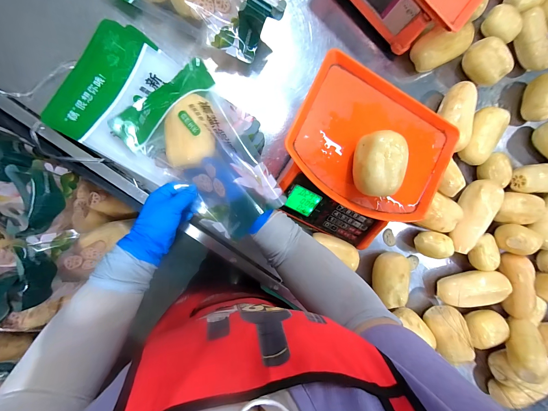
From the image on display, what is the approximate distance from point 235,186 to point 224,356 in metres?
0.211

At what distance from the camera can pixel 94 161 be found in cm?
43.2

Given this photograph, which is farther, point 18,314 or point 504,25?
point 504,25

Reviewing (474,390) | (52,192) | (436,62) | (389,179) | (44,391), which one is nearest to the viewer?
(474,390)

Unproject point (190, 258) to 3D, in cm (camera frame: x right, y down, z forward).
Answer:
(-39.3, 25.3, 116.6)

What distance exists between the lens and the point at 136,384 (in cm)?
19.1

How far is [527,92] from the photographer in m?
0.631

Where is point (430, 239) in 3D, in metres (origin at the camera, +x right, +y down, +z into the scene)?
(0.341, 0.075, 0.538)

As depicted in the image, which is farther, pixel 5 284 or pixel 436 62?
pixel 436 62

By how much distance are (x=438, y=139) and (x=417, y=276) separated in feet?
1.081

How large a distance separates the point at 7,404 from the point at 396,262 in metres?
0.596

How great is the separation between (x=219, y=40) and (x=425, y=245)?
584 millimetres

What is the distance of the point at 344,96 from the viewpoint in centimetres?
42.4

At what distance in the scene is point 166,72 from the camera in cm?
45.0

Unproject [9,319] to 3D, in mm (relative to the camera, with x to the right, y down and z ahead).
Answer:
(-475, 205, 442)

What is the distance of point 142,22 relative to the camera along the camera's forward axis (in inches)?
18.31

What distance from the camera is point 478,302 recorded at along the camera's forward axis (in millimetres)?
564

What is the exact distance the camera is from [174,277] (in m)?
1.127

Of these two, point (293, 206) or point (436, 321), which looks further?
point (436, 321)

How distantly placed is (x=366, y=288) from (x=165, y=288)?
1.004 meters

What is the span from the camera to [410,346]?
0.849 ft

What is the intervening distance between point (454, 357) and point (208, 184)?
0.646m

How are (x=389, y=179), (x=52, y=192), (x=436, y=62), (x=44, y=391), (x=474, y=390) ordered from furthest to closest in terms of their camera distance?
(x=436, y=62) > (x=52, y=192) > (x=389, y=179) > (x=44, y=391) > (x=474, y=390)
